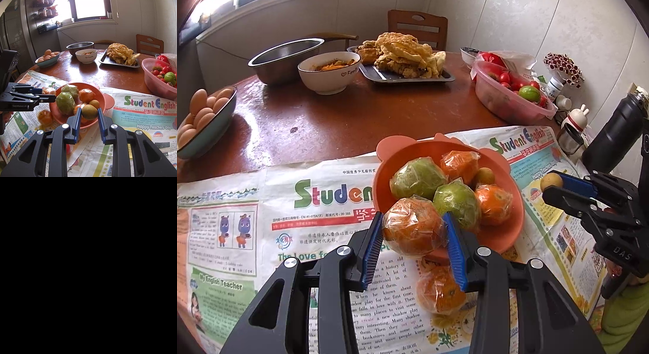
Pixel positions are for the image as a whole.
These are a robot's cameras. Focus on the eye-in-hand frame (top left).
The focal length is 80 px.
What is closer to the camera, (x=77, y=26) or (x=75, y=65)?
(x=75, y=65)

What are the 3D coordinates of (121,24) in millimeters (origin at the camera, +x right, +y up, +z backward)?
(450, 880, -830)

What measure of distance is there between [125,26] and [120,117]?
1.212 meters

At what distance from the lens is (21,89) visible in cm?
16.3

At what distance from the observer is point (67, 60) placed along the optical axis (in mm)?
500

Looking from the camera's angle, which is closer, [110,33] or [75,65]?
[75,65]

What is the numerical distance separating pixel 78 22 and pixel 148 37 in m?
0.975

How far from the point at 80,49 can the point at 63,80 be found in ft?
0.832

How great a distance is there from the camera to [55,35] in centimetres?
98.7

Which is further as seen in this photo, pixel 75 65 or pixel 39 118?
pixel 75 65

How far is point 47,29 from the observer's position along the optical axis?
672mm

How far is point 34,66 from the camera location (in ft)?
1.773

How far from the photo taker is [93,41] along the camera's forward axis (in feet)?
3.611

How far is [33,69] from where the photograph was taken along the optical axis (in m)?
0.500

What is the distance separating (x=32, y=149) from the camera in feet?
0.150

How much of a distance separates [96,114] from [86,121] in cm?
6.4

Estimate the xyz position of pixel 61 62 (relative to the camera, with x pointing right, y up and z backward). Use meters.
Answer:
(-0.171, 0.164, -0.491)
